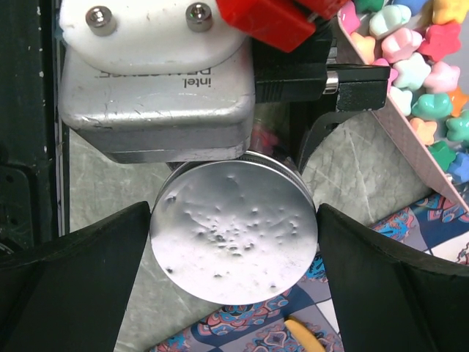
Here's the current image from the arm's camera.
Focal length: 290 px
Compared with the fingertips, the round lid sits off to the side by 0.2 centimeters to the right.
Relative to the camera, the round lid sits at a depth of 13.8 centimeters.
